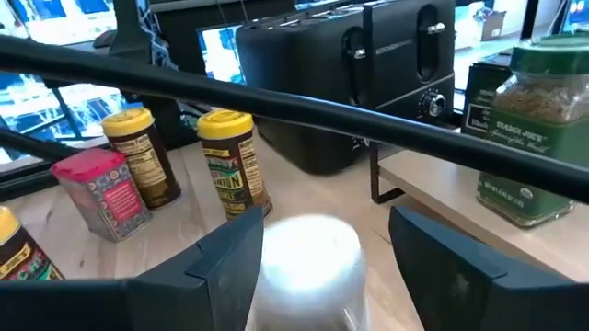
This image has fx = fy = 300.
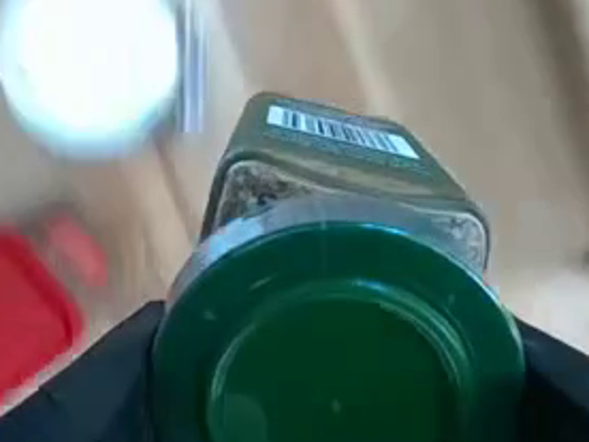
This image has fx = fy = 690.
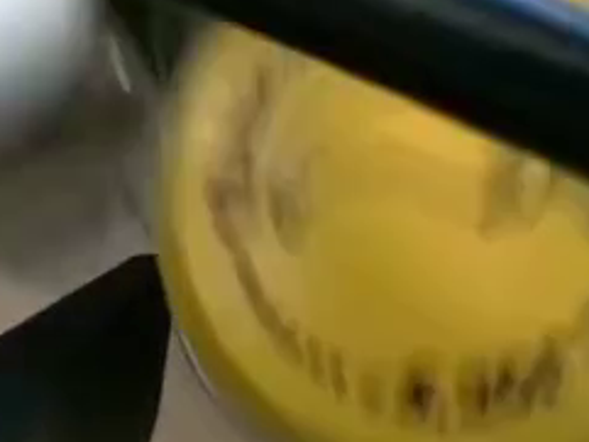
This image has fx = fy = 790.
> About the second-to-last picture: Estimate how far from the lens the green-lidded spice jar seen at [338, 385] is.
3 inches
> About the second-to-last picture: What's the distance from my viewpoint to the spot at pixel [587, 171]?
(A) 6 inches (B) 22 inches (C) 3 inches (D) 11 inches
(D) 11 inches
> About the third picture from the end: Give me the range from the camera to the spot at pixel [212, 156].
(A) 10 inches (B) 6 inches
(A) 10 inches
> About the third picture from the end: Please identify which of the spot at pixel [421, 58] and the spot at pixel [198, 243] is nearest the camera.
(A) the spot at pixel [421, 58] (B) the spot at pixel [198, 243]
(B) the spot at pixel [198, 243]
